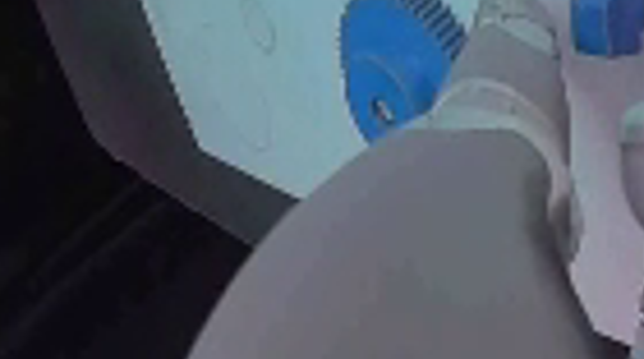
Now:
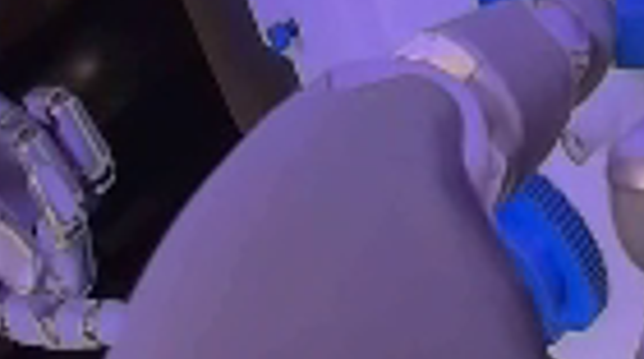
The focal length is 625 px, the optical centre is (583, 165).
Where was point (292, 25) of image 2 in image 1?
out of view
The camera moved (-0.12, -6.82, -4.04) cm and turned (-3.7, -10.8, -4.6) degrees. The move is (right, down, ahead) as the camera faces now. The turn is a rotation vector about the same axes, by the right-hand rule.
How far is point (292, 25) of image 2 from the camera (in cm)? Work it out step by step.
Match in image 1: out of view, so can't triangulate
Depth ≈ 31.3 cm
